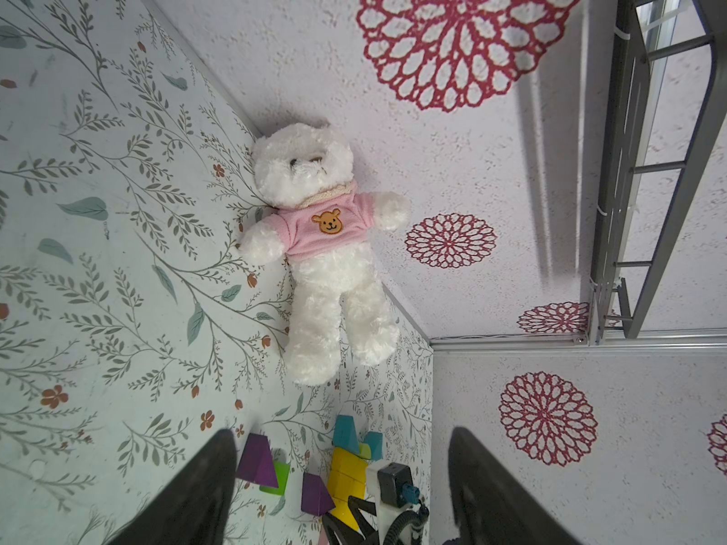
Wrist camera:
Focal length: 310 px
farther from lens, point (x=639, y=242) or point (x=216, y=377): point (x=639, y=242)
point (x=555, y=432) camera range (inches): 31.1
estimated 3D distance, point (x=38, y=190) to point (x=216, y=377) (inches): 8.1
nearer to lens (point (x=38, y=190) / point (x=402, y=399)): point (x=38, y=190)
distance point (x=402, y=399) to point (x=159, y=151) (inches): 24.5
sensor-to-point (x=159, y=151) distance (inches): 11.4
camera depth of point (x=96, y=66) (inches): 9.8
